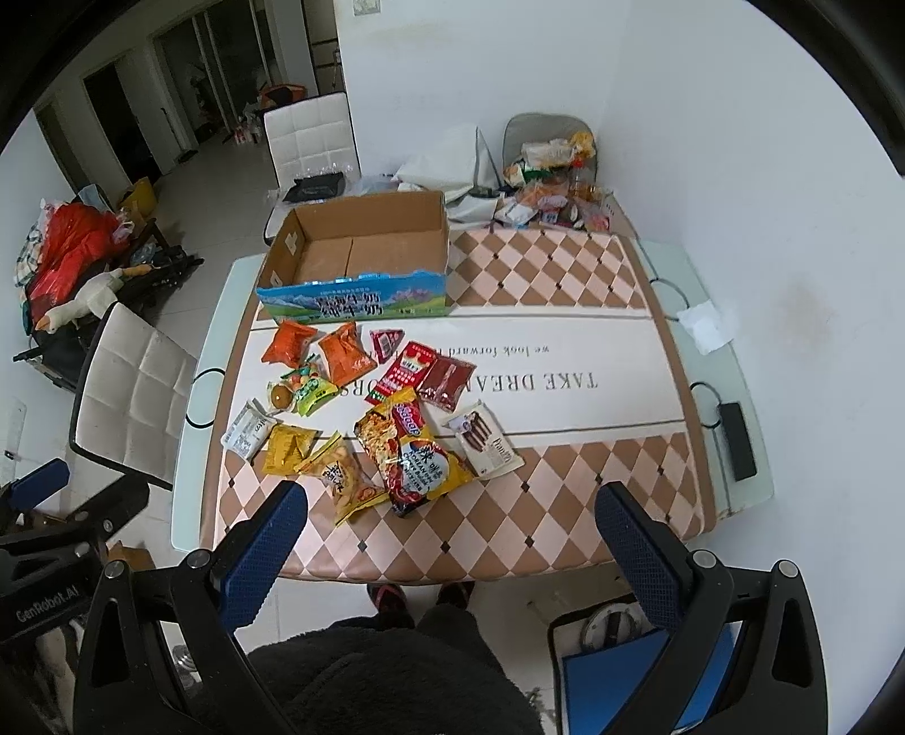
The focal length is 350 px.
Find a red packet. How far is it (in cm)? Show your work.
Pixel: (413, 363)
Edges: (383, 401), (426, 346)
Size in pixels = √((426 - 383)² + (401 - 346)²) = 70 px
Real size ≈ 12.0 cm
Depth = focal length · real size / size in pixels = 350 · 12.0 / 70 = 60.0 cm
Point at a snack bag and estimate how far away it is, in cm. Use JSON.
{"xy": [419, 470], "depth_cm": 47.0}
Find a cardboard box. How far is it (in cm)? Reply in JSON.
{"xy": [372, 256], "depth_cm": 69.3}
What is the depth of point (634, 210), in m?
0.967
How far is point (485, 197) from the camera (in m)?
1.174
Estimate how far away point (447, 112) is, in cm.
103.3
